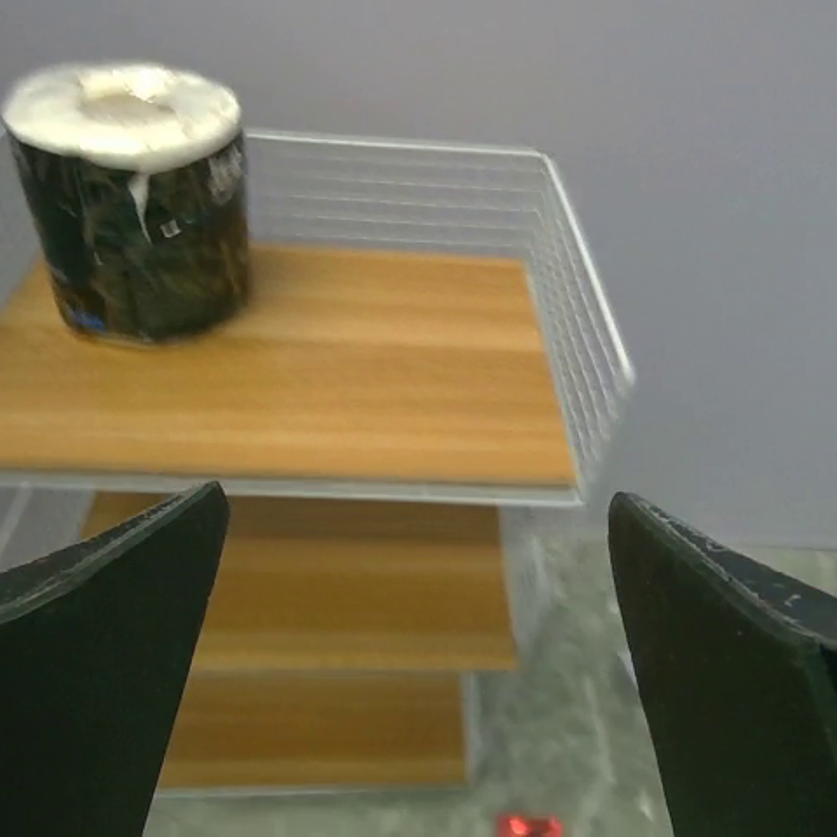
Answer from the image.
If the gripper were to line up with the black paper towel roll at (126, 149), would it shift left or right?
left

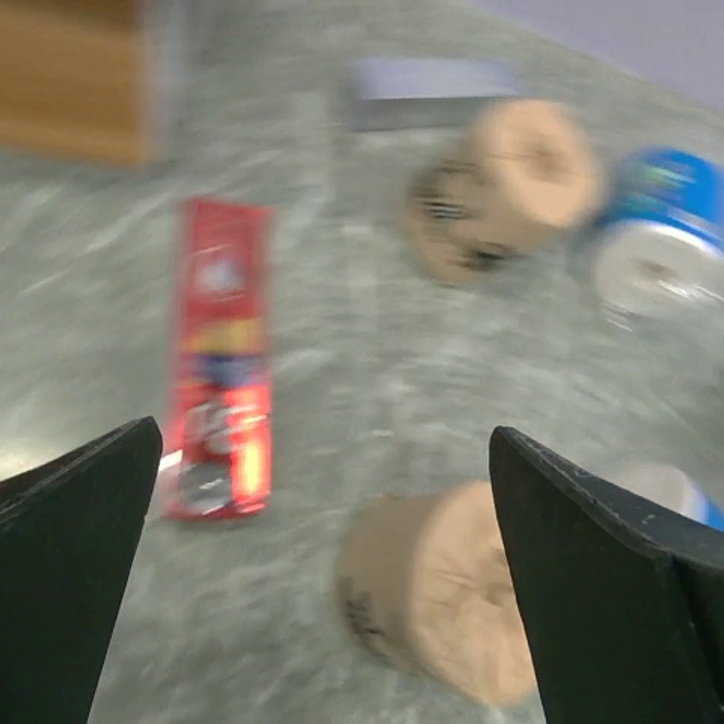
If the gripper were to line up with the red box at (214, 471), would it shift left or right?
left

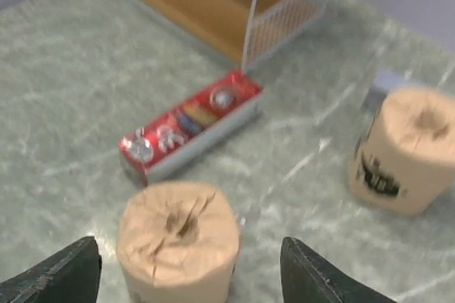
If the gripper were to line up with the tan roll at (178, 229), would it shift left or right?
left

